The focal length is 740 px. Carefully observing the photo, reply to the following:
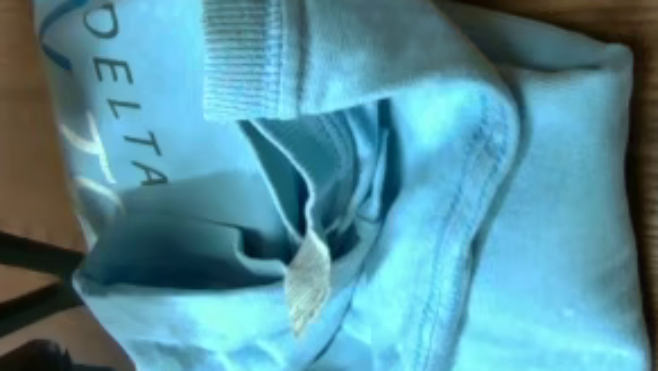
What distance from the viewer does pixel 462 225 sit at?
0.178m

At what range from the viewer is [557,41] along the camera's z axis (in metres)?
0.164

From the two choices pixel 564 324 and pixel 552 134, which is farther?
pixel 564 324

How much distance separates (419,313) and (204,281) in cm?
9.2

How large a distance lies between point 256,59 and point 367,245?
0.252 ft

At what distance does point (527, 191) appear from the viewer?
0.557 ft

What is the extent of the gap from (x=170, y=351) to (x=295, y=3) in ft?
0.529

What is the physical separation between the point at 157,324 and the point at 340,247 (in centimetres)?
8.5

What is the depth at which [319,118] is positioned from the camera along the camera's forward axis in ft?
0.645

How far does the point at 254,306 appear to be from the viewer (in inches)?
9.67

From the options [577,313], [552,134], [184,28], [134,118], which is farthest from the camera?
[134,118]

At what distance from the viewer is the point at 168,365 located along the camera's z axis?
275 millimetres

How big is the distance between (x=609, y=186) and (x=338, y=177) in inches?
2.88

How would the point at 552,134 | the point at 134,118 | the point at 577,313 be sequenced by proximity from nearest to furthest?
the point at 552,134
the point at 577,313
the point at 134,118

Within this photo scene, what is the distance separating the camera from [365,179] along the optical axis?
0.653 feet

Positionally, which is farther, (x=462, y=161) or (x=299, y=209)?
(x=299, y=209)

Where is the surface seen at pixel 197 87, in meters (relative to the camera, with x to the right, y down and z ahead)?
(-0.040, -0.031, 0.235)

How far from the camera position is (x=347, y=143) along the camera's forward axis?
0.644 feet

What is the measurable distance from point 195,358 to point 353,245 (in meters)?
0.090

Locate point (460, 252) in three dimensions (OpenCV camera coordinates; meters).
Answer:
(0.033, 0.016, 0.183)

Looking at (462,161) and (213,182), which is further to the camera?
(213,182)

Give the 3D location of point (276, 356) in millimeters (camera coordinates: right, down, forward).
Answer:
(-16, 56, 254)

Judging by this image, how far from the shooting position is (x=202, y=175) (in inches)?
10.14
